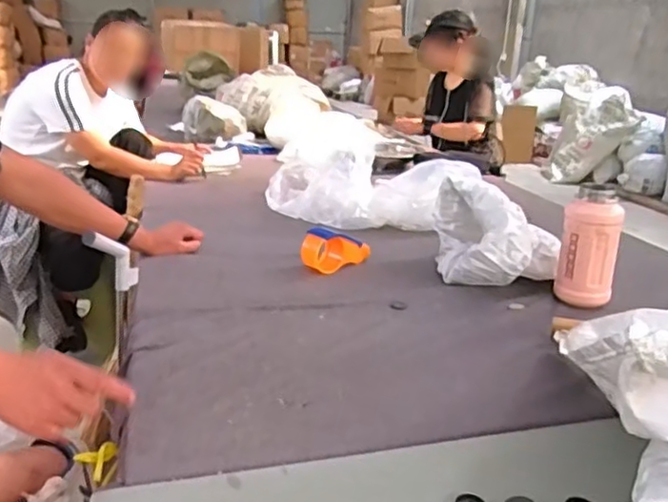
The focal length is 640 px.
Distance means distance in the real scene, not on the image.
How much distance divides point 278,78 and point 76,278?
122.1cm

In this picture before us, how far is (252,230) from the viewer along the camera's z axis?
4.896 ft

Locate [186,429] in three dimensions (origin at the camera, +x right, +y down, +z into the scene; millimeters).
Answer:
(-178, 215, 769)

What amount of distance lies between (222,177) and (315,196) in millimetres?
489

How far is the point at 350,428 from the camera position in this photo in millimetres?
791

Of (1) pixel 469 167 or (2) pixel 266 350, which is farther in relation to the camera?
(1) pixel 469 167

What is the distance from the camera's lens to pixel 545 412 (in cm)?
82.1

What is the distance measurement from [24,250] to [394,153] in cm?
120.7

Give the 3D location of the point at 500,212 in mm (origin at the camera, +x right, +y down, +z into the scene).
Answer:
(302, -70, 1155)

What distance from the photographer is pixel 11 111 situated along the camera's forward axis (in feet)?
6.361

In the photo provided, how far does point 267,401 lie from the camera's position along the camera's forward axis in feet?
2.728

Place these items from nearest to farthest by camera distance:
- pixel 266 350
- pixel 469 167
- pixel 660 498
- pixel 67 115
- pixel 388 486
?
pixel 660 498, pixel 388 486, pixel 266 350, pixel 469 167, pixel 67 115

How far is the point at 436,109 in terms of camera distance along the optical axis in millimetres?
2755

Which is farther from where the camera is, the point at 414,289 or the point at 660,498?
the point at 414,289

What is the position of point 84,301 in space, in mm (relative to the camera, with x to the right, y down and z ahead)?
(-816, 163, 2087)

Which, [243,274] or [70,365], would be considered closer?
[70,365]

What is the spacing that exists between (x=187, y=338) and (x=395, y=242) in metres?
0.604

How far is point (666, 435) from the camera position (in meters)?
0.513

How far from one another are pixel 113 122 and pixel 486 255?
1.432 m

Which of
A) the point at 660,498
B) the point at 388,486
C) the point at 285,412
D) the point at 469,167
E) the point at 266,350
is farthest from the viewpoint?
the point at 469,167

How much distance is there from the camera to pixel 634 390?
522 millimetres

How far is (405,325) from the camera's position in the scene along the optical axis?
1032 mm

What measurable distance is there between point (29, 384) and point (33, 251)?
4.250ft
